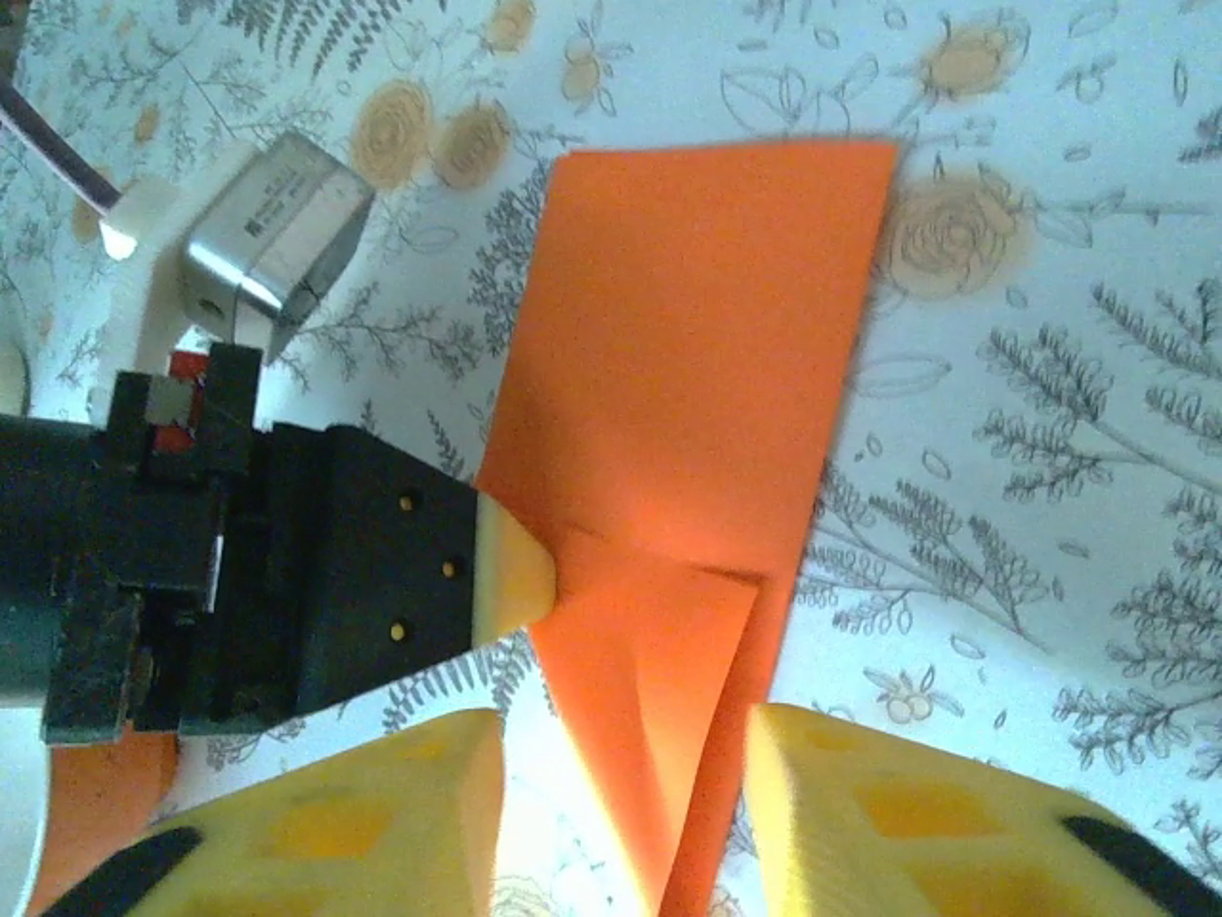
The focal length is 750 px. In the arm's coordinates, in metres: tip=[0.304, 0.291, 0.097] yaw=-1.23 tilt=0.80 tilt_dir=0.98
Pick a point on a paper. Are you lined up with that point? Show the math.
Paper: pixel (663, 421)
Going straight down, the gripper lands at: (821, 675)
Gap right in the image ≈ -0.035 m
Gap up in the image ≈ 0.061 m
Image right, in the arm's axes = (cos(yaw), sin(yaw)) = (cos(-1.23), sin(-1.23)) = (0.334, -0.942)
Image up, in the arm's axes = (-sin(yaw), cos(yaw)) = (0.942, 0.334)
Move = gap right · image right + gap up · image up = -0.035 · (0.334, -0.942) + 0.061 · (0.942, 0.334) = (0.046, 0.053) m
Target = tip + move = (0.304, 0.291) + (0.046, 0.053) = (0.350, 0.344) m
Length of the move = √(0.046² + 0.053²) = 0.070 m
Lined up (within 0.02 m)? 0.070 ≥ 0.02, so no
